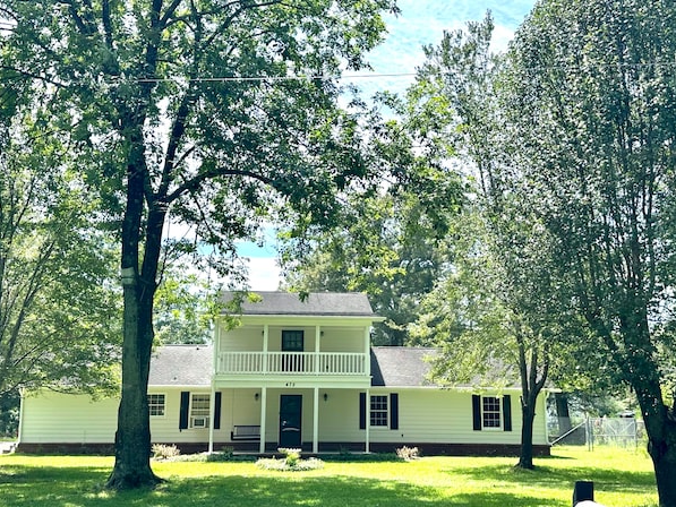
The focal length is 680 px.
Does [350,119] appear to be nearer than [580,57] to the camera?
No

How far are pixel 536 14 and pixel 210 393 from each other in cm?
1904

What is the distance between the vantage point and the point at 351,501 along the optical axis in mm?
12054

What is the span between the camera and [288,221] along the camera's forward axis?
18.1 m

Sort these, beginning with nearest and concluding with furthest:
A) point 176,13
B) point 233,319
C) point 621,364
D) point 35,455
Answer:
point 621,364 < point 176,13 < point 233,319 < point 35,455

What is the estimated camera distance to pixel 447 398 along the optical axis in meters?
27.2

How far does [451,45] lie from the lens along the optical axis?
20.9m

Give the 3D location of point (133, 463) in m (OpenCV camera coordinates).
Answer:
(-4.22, 4.33, 13.99)

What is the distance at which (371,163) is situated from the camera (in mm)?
14722

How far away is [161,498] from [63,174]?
914 cm

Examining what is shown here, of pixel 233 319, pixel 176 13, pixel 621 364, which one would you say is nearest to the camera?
pixel 621 364

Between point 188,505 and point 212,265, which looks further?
point 212,265

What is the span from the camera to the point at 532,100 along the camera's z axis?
502 inches

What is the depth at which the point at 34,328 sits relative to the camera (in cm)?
1892

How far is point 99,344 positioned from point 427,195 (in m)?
10.8

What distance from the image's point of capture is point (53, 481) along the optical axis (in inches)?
620

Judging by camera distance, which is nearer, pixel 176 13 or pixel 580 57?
pixel 580 57

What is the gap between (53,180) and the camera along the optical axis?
1620cm

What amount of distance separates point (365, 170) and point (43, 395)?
58.5 feet

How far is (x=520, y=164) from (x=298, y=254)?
6.80 meters

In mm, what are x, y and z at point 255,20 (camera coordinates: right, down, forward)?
(-1946, -5479, 15965)

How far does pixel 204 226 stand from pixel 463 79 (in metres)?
9.26

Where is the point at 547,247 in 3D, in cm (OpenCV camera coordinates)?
(369, -11, 1192)
